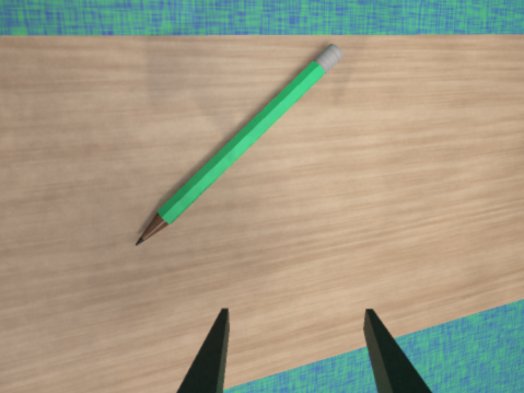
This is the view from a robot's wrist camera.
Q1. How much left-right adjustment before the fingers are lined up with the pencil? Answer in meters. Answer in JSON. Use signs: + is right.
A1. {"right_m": -0.024}

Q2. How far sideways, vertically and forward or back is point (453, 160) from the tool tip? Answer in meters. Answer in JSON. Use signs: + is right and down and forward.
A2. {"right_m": 0.114, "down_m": -0.004, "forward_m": 0.134}

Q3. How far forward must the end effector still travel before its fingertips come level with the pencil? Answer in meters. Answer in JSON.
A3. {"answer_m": 0.078}

